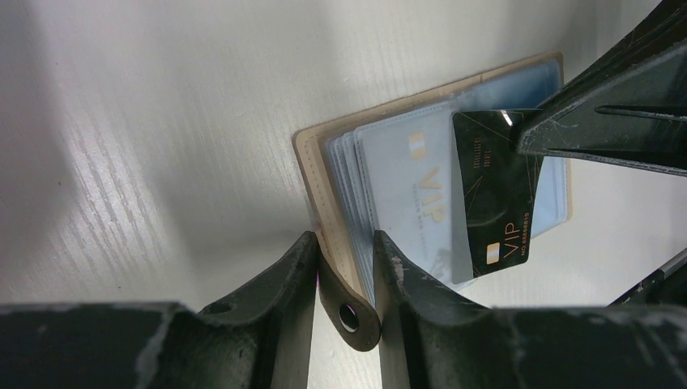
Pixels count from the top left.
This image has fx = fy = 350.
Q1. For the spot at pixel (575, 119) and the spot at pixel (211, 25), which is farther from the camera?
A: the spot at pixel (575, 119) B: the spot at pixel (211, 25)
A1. A

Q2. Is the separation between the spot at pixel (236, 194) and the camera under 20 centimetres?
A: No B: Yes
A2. B

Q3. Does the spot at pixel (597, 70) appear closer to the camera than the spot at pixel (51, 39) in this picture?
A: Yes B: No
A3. B

